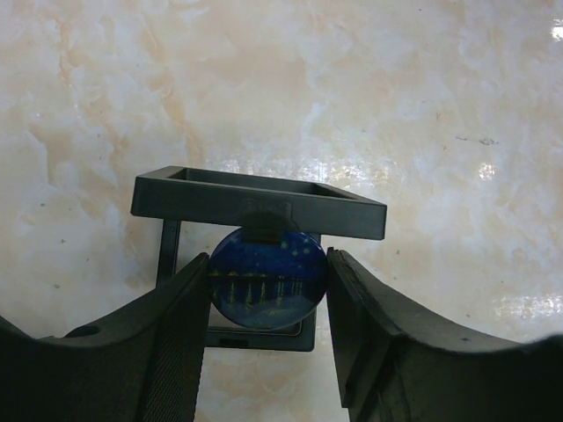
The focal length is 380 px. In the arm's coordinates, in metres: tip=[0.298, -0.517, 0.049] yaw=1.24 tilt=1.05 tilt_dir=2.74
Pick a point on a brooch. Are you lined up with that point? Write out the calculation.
Brooch: pixel (268, 280)
Going straight down, the gripper lands at: (273, 260)
Error right in the picture: about -0.004 m
Error up in the picture: about -0.008 m
Picture right, in the arm's axes = (cos(yaw), sin(yaw)) = (cos(1.24), sin(1.24)) = (0.325, 0.946)
Picture up, in the arm's axes = (-sin(yaw), cos(yaw)) = (-0.946, 0.325)
Move = error right * picture right + error up * picture up = -0.004 * (0.325, 0.946) + (-0.008) * (-0.946, 0.325) = (0.006, -0.006) m
Goal = tip + move = (0.298, -0.517) + (0.006, -0.006) = (0.304, -0.523) m
Length of the move = sqrt(0.006^2 + (-0.006)^2) = 0.008 m
Lined up (within 0.02 m)? 0.008 < 0.02, so yes
